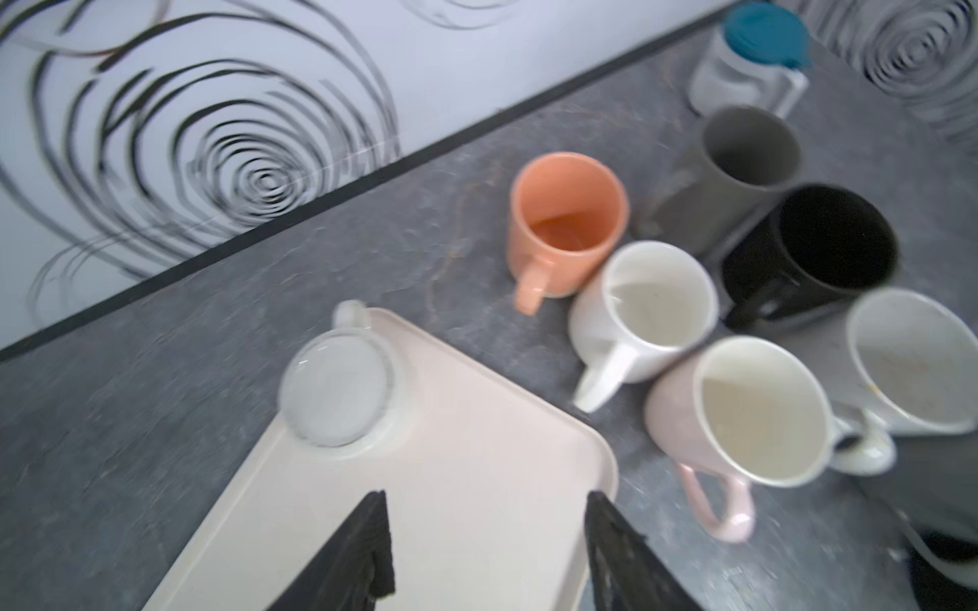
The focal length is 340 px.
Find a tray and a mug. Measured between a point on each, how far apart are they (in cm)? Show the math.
Tray: pixel (490, 469), depth ≈ 28.5 cm
Mug: pixel (663, 285), depth ≈ 27.9 cm
Gap across the image ≈ 20.1 cm
Depth gap = 28.5 − 27.9 = 0.6 cm
Total distance = √(gap across the image² + depth gap²) = √(20.1² + 0.6²) = 20.1 cm
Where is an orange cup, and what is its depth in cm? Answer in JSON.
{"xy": [568, 200], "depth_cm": 31.4}
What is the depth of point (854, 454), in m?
0.22
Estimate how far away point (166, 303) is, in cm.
33.4
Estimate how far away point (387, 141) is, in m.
0.40
